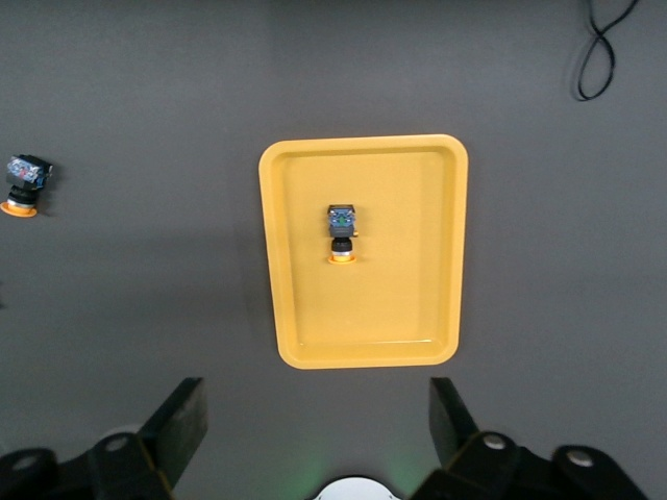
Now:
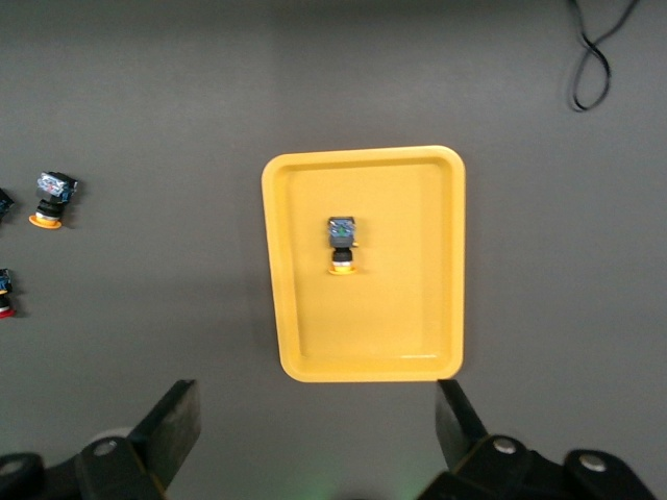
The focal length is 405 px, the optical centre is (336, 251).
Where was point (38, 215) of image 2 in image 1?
[10, 202]
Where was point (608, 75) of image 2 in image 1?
[612, 64]
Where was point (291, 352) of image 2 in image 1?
[288, 340]
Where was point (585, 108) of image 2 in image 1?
[588, 98]
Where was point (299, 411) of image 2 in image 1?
[296, 396]
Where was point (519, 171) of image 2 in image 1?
[520, 160]
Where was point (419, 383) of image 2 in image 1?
[415, 367]
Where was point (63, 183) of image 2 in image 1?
[37, 168]
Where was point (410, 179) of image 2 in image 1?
[411, 167]
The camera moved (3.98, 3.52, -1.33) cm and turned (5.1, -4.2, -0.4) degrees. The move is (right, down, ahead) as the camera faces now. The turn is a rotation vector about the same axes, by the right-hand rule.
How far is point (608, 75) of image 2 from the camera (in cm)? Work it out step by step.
Same point in image 1: (612, 64)
Lens distortion: small
With the camera's turn undone = (612, 64) rotated by (-5.1, 4.2, 0.4) degrees = (648, 99)
Shift in x = 648 - 608 = 40 px
Pixels from centre = 648 - 336 = 312 px
Depth = (focal length * move right - pixels from centre * move ahead) / shift = (405 * 3.98 - 312 * (-1.33)) / 40 = (1611.9 - (-414.96)) / 40 = 2026.86 / 40 = 50.7 cm
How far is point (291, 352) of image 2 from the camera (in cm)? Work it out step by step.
Same point in image 1: (288, 340)
Lens distortion: small
With the camera's turn undone = (288, 340) rotated by (-5.1, 4.2, 0.4) degrees = (316, 378)
Shift in y = 378 - 352 = 26 px
Pixels from centre = 378 - 251 = 127 px
Depth = (focal length * move down - pixels from centre * move ahead) / shift = (405 * 3.52 - 127 * (-1.33)) / 26 = (1425.6 - (-168.91)) / 26 = 1594.51 / 26 = 61.3 cm
